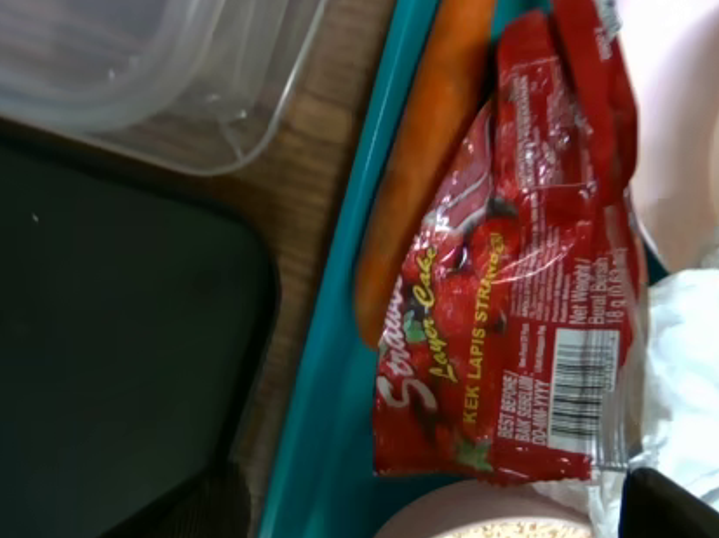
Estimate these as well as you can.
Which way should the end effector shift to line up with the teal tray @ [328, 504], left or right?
left

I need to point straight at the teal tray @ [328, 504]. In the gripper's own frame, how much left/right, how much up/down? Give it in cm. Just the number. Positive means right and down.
(-3.8, 8.4)

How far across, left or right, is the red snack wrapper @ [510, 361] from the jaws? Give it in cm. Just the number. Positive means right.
2.1

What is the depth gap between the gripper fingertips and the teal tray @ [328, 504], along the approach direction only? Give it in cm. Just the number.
7.6

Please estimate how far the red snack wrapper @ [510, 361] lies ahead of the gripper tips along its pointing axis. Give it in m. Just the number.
0.059

